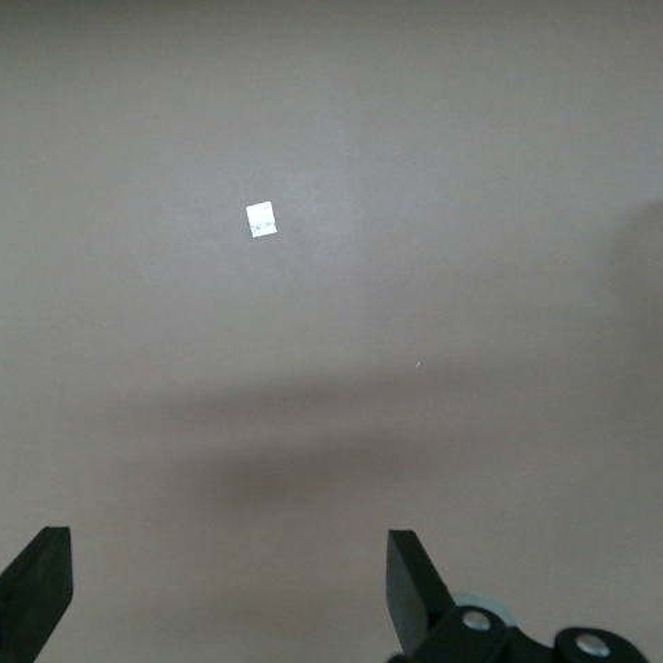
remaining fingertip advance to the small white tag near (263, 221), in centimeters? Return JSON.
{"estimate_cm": 36.6}
